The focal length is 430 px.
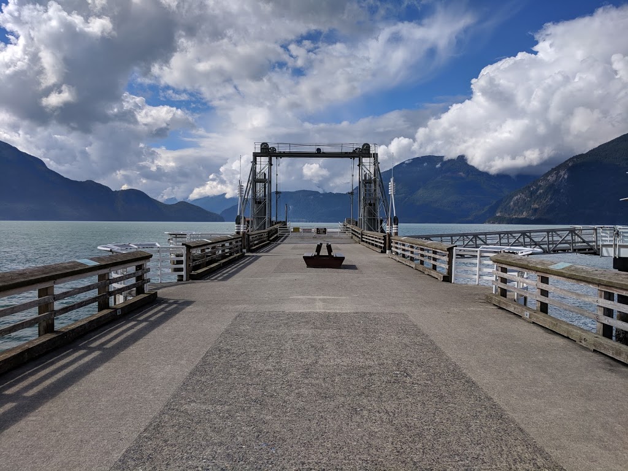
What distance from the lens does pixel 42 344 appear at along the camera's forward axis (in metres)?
6.00

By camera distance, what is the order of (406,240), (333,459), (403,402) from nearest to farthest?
(333,459) < (403,402) < (406,240)

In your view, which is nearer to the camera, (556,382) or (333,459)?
(333,459)

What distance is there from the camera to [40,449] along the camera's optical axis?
3.53 meters

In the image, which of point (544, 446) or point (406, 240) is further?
point (406, 240)

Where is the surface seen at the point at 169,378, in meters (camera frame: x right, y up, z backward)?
(-1.71, -1.70, -5.11)

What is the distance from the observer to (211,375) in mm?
5172

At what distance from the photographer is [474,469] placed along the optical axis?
3.22 m

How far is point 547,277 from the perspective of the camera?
25.5ft

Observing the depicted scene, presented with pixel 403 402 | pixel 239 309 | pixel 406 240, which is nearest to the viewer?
pixel 403 402

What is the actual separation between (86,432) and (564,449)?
4084mm

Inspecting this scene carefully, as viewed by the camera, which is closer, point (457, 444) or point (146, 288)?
point (457, 444)

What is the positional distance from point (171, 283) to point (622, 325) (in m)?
11.5

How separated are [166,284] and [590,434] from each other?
456 inches

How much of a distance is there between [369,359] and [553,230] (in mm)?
49496

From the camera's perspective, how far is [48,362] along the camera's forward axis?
18.8ft

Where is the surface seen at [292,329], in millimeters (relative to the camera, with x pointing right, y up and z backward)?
(-365, -1613, -7426)

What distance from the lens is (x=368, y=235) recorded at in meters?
33.1

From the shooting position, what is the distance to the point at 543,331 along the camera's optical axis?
7.51 metres

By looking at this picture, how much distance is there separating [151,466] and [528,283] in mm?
7352

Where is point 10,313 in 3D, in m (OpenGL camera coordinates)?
(-3.93, -1.01, -5.57)

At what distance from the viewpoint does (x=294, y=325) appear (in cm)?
766

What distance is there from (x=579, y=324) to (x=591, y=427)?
1683 cm
